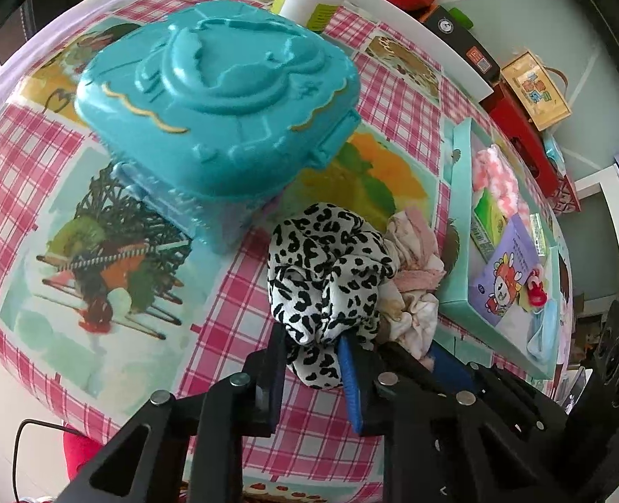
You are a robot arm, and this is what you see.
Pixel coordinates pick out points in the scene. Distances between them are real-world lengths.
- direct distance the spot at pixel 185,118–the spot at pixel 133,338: 101 mm
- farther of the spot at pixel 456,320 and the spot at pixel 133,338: the spot at pixel 456,320
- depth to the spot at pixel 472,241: 204 mm
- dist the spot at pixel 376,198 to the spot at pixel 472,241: 111 mm
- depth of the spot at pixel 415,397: 66 mm
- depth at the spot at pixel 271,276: 119 mm
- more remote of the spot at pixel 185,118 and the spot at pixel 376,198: the spot at pixel 376,198
